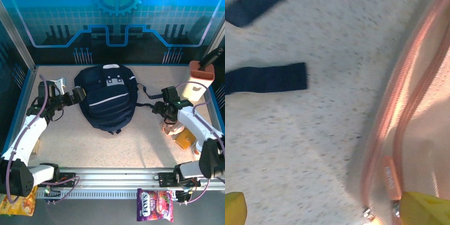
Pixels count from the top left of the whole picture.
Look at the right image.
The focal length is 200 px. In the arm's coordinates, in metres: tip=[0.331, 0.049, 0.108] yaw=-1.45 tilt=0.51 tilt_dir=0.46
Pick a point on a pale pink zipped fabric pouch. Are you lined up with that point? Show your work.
Pale pink zipped fabric pouch: pixel (443, 120)
Spot straight below the gripper: (340, 167)
Gap right in the picture ≈ 0.085 m
Gap up in the picture ≈ 0.041 m
Picture right, in the arm's axes = (cos(yaw), sin(yaw)) = (cos(-1.45), sin(-1.45)) = (0.121, -0.993)
Picture up, in the arm's axes = (-sin(yaw), cos(yaw)) = (0.993, 0.121)
Move = gap right × picture right + gap up × picture up = 0.085 × (0.121, -0.993) + 0.041 × (0.993, 0.121) = (0.051, -0.079) m
New position = tip + move = (0.331, 0.049) + (0.051, -0.079) = (0.382, -0.030) m
Distance to move = √(0.051² + (-0.079)²) = 0.094 m
Lined up (within 0.02 m)? 0.094 ≥ 0.02, so no
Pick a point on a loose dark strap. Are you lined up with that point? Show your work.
Loose dark strap: pixel (241, 84)
Spot straight below the gripper: (340, 167)
Gap right in the picture ≈ -0.092 m
Gap up in the picture ≈ 0.079 m
Picture right, in the arm's axes = (cos(yaw), sin(yaw)) = (cos(-1.45), sin(-1.45)) = (0.121, -0.993)
Picture up, in the arm's axes = (-sin(yaw), cos(yaw)) = (0.993, 0.121)
Move = gap right × picture right + gap up × picture up = -0.092 × (0.121, -0.993) + 0.079 × (0.993, 0.121) = (0.067, 0.101) m
New position = tip + move = (0.331, 0.049) + (0.067, 0.101) = (0.398, 0.150) m
Distance to move = √(0.067² + 0.101²) = 0.121 m
Lined up (within 0.02 m)? 0.121 ≥ 0.02, so no
